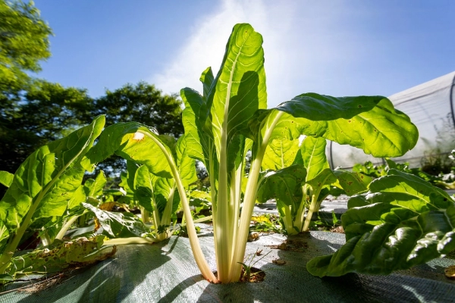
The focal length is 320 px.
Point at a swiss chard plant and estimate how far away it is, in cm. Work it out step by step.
Pixel: (250, 131)
Edge pixels: (95, 160), (389, 101)
Span in the image = sqrt((389 - 95)^2 + (160 - 101)^2) = 300 px
Actual span: about 50.8 cm
Depth = focal length * actual span / span in the image = 320 * 50.8 / 300 = 54.2 cm
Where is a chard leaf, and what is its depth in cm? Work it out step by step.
Pixel: (236, 87)
Edge pixels: (221, 163), (250, 26)
Span in the image = sqrt((250 - 221)^2 + (163 - 26)^2) = 140 px
Actual span: about 23.6 cm
Depth = focal length * actual span / span in the image = 320 * 23.6 / 140 = 53.9 cm
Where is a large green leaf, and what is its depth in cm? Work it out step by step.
Pixel: (352, 122)
Edge pixels: (277, 107), (417, 135)
Span in the image = sqrt((417 - 277)^2 + (135 - 107)^2) = 143 px
Actual span: about 23.0 cm
Depth = focal length * actual span / span in the image = 320 * 23.0 / 143 = 51.5 cm
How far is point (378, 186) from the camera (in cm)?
43.9
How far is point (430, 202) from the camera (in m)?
0.42
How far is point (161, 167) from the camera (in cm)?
68.8
